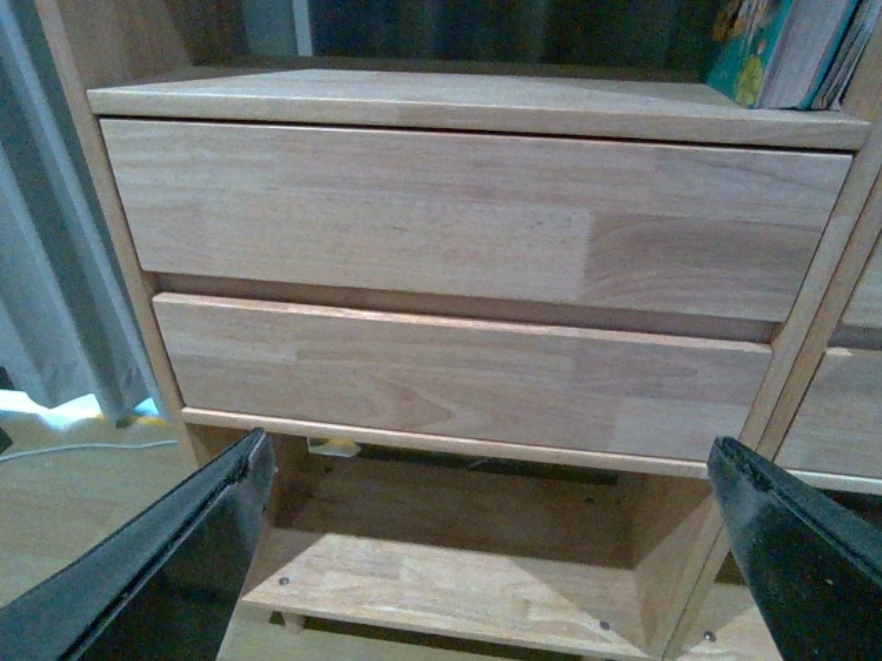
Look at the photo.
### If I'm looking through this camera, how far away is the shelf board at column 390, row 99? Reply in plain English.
Close to 0.393 m.

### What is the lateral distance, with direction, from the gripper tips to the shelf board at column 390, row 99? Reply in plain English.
Roughly 0.044 m to the left for the shelf board at column 390, row 99.

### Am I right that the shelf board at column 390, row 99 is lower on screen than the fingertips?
No.

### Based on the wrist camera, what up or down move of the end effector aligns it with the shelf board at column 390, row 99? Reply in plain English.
Just 0.020 m up.

